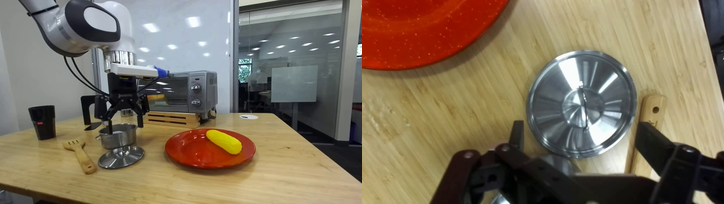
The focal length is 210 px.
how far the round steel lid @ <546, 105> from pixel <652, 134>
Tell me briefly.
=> roughly 4.5in
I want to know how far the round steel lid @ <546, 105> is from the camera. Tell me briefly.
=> About 8.9in.
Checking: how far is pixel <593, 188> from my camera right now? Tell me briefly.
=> 3.4in from the camera.
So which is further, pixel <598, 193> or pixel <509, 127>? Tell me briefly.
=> Looks like pixel <509, 127>.
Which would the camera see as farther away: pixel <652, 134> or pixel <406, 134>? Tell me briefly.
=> Pixel <406, 134> is farther.
